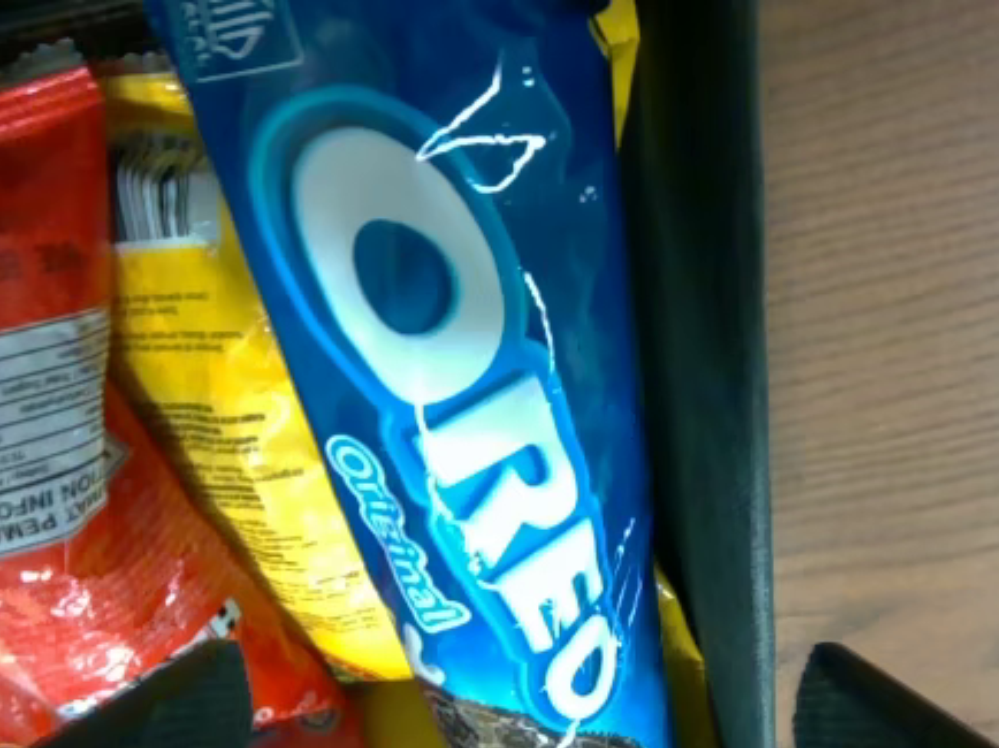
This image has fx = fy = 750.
1. After mirroring the image top-to-bottom, which would appear higher, the blue Oreo pack or the yellow packet at pixel column 196, row 355?
the yellow packet
2. If both were the same real size, which would look bigger in the photo: the yellow packet at pixel column 196, row 355 or the blue Oreo pack?
the blue Oreo pack
3. Turn this picture upside down. Is the yellow packet at pixel column 196, row 355 then on the right or left of the blue Oreo pack?
right
4. An arrow drawn on the photo from the blue Oreo pack to the yellow packet at pixel column 196, row 355 points which way horizontally, left or right?
left
5. In a depth image where larger numbers mean farther from the camera, which would have the larger value, the yellow packet at pixel column 196, row 355 or the blue Oreo pack?
the yellow packet
